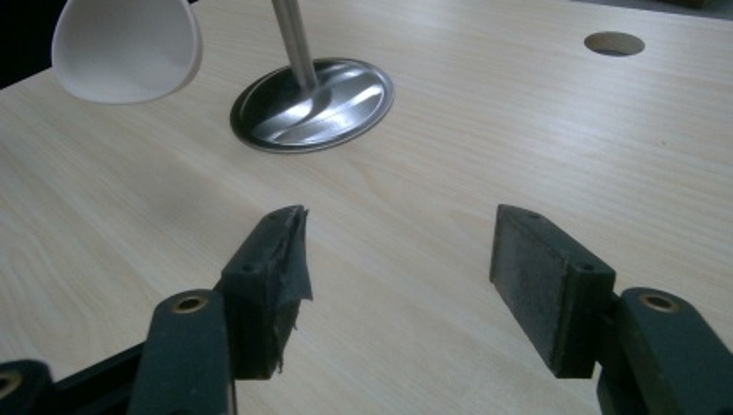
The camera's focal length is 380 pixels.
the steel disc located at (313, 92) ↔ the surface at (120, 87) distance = 15.8 cm.
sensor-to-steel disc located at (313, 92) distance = 33.2 cm.
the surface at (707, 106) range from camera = 27.7 cm.
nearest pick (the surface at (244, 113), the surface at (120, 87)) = The surface at (120, 87).
